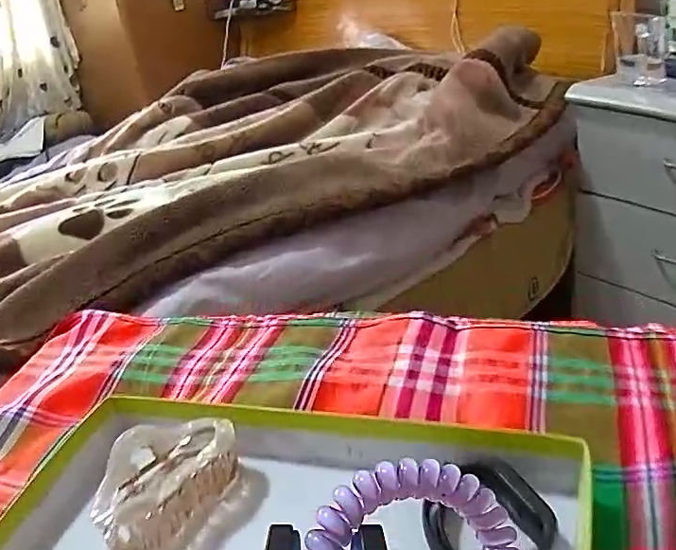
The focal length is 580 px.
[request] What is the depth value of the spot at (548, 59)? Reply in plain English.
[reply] The camera sees the spot at (548, 59) at a depth of 1.184 m.
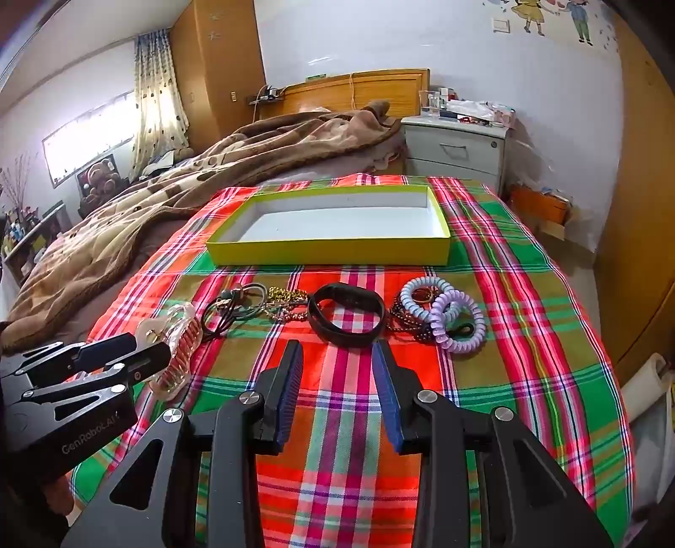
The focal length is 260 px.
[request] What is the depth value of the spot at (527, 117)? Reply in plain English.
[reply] The camera sees the spot at (527, 117) at a depth of 0.791 m.
